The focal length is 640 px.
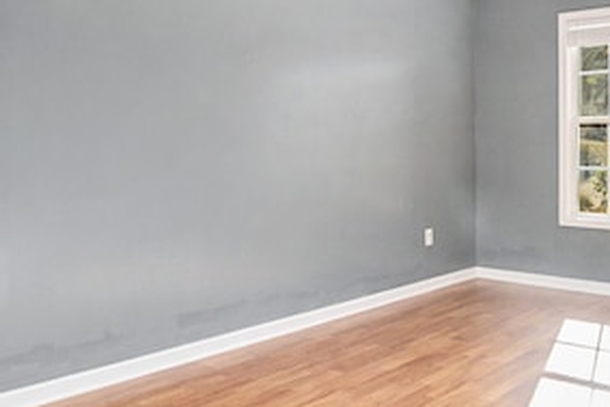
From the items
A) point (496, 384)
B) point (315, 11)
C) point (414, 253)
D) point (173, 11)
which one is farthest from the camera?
point (414, 253)

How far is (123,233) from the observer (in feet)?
11.3

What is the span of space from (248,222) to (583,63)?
303 cm

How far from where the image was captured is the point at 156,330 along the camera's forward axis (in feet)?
11.7

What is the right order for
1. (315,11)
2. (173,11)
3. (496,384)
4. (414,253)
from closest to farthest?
(496,384), (173,11), (315,11), (414,253)

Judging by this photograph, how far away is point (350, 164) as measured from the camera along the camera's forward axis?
4.52 meters

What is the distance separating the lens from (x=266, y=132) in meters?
4.00

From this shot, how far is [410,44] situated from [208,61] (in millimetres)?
1877

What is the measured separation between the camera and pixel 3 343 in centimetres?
308

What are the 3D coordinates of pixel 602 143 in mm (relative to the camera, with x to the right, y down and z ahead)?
(2391, -485, 4819)

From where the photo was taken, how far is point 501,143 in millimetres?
5392

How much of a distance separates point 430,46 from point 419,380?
9.59ft

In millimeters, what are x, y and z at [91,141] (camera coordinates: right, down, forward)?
(-974, -302, 3305)

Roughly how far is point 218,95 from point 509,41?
9.16 ft

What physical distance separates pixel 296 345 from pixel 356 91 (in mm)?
1797

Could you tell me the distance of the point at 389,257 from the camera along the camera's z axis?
4819 mm

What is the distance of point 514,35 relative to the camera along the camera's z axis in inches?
206

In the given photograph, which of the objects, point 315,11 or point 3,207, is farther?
point 315,11

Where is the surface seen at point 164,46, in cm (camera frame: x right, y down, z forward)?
(-70, -82, 353)

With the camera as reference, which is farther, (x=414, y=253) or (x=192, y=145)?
(x=414, y=253)

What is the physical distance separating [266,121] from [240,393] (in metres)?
1.62

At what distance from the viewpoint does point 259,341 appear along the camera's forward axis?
397 centimetres
